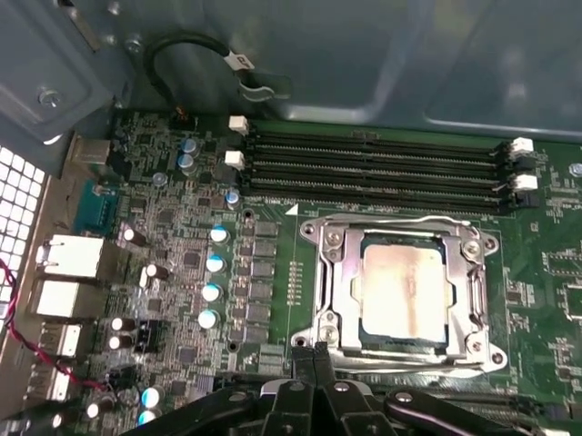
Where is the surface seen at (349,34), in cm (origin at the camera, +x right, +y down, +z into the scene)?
(2.5, -7.6, 14.6)

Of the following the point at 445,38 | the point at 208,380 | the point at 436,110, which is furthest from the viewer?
the point at 436,110

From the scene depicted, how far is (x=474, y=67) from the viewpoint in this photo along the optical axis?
0.155 metres

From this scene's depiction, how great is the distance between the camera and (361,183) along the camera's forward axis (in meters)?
0.192

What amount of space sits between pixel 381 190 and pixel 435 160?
3.6 cm

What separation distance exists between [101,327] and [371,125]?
0.176 metres

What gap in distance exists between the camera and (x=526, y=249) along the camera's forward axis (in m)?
0.186

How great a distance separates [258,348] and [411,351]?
0.235 feet

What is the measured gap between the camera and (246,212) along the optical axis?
0.189 metres

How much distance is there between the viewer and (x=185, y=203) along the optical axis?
19.0 cm

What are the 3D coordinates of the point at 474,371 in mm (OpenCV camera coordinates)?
(87, 70, 167)

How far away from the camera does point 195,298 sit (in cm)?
17.7

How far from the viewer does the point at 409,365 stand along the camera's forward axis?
0.167 metres

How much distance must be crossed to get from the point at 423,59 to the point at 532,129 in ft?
0.292

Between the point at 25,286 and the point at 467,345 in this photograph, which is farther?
the point at 467,345

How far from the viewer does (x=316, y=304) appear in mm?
173

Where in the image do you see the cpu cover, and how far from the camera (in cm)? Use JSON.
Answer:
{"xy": [338, 273], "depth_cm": 17.5}

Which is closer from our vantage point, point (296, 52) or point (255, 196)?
point (296, 52)
